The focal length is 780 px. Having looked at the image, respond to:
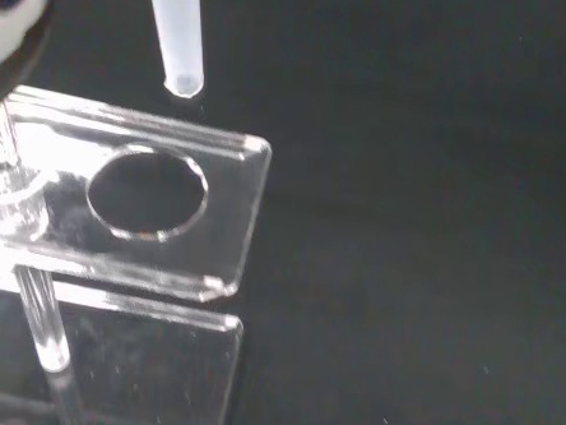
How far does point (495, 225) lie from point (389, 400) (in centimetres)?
15.6

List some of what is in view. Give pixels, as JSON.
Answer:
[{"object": "funnel stem", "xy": [176, 36]}]

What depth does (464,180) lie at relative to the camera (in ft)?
1.831

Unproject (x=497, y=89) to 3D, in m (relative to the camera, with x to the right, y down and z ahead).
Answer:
(0.168, -0.096, 0.617)

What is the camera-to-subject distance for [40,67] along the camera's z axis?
58.0cm

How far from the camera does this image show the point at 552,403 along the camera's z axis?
46.3 centimetres

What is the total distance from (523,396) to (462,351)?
0.139 feet

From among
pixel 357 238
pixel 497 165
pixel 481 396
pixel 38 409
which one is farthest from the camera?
pixel 497 165

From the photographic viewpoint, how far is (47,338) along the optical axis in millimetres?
424

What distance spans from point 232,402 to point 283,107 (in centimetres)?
23.5

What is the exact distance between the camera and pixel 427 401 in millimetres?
454

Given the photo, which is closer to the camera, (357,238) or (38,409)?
(38,409)

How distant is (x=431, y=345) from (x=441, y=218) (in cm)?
9.8

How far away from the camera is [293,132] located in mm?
568

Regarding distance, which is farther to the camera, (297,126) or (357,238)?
(297,126)

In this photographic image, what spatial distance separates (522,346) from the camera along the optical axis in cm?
48.3

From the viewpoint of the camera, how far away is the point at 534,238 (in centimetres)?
53.4

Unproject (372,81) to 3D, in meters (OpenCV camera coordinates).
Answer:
(0.070, -0.102, 0.609)
